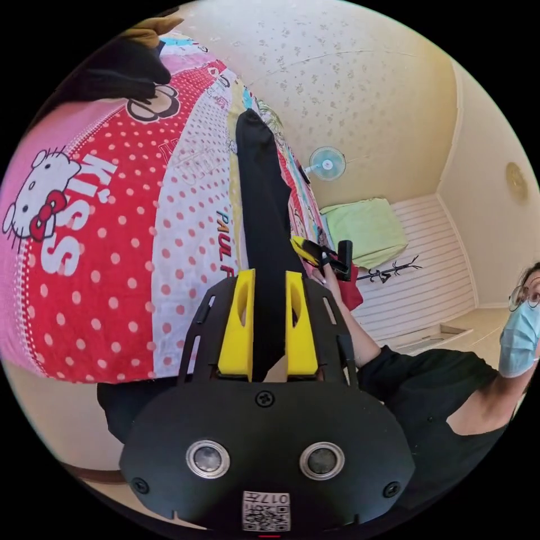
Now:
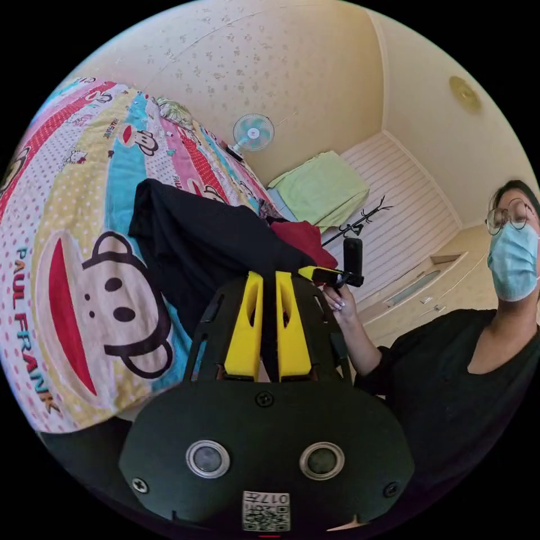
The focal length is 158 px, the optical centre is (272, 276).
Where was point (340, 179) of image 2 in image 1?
[384, 227]
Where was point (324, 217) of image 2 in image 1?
[359, 256]
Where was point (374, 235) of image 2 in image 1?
[397, 288]
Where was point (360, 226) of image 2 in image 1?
[388, 275]
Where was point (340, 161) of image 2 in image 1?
[389, 210]
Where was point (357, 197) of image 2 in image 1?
[394, 248]
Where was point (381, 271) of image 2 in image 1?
[391, 323]
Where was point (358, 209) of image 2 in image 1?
[391, 259]
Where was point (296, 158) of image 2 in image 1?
[352, 196]
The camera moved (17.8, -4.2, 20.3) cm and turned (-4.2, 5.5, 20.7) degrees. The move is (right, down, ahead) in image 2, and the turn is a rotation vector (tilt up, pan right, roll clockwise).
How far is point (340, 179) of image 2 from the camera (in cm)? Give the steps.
In image 1: (384, 227)
Lens distortion: too large to triangulate
Depth by eye ≈ 208.2 cm
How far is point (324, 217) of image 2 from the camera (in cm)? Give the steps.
In image 1: (359, 256)
Lens distortion: too large to triangulate
Depth by eye ≈ 223.1 cm
